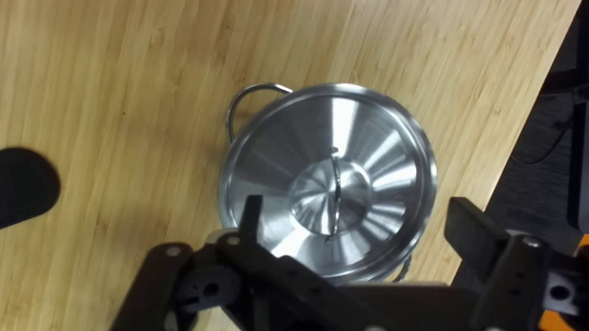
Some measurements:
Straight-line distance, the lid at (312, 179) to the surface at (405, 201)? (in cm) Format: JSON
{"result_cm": 5.6}
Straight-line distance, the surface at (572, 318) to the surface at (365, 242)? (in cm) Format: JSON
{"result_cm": 9.4}
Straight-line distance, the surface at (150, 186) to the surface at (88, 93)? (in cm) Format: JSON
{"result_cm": 7.0}
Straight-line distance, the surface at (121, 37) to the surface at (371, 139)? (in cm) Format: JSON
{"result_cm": 16.3}
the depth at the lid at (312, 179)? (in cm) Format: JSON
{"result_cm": 17.5}
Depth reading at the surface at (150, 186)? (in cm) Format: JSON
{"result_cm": 23.0}
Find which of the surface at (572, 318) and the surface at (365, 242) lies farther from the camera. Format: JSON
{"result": "surface at (365, 242)"}
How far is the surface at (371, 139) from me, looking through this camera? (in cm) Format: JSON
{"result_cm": 17.7}
